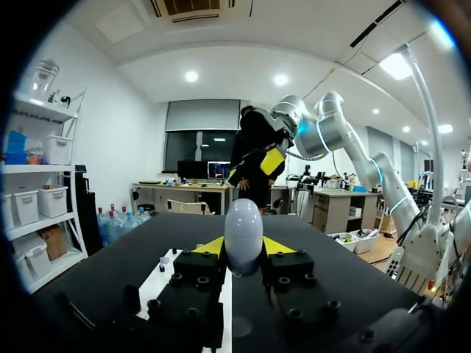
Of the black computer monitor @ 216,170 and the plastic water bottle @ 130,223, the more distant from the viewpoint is the black computer monitor.
